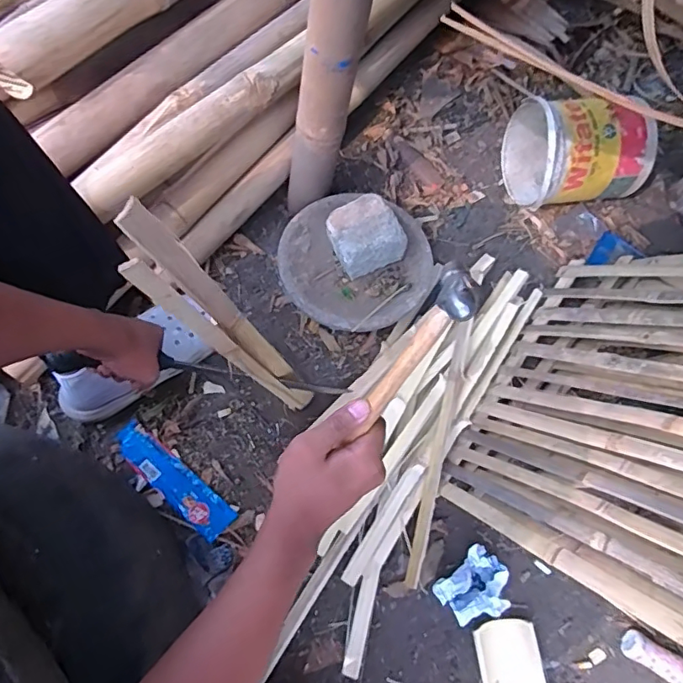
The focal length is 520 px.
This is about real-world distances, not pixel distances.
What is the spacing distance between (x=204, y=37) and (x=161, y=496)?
0.72 m

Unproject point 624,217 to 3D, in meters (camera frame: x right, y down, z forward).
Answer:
(0.536, -0.235, 0.986)

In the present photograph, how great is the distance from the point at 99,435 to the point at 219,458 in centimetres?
18.2

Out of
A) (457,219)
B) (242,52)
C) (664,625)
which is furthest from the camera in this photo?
(457,219)

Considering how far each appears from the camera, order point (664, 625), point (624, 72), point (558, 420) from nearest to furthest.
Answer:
point (664, 625)
point (558, 420)
point (624, 72)

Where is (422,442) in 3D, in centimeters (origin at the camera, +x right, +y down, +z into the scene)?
(12.3, 15.2, 78.7)

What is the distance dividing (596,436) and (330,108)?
1.807ft

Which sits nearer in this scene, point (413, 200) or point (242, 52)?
point (242, 52)

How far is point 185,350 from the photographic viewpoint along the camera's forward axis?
2.600 feet

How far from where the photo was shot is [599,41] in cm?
113.4

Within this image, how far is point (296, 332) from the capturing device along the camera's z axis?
87.5cm

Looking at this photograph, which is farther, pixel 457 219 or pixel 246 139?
pixel 457 219

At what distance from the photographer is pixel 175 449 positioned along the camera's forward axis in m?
0.79

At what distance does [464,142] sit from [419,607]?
0.83m

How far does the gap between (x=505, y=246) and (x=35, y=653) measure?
885 millimetres

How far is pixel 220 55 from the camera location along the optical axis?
2.802ft

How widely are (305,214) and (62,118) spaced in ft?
1.25

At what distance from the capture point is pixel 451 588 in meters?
0.70

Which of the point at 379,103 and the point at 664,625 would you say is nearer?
the point at 664,625

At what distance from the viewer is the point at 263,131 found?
877mm

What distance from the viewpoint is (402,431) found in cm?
79.7

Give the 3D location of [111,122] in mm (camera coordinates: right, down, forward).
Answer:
(-346, -330, 783)

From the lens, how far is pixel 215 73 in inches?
33.04
